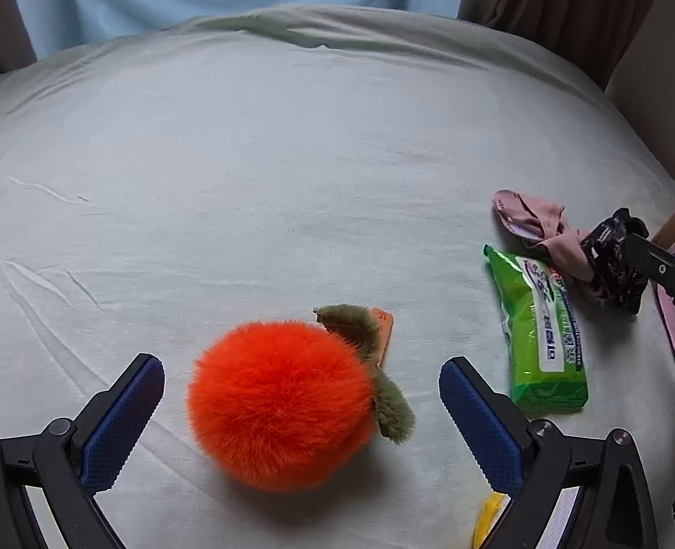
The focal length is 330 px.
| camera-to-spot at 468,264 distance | 22 centimetres |
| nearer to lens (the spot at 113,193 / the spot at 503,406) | the spot at 503,406 |
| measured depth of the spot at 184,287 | 19 centimetres |
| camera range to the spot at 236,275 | 20 centimetres |
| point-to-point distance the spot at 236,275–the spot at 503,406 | 17 centimetres |
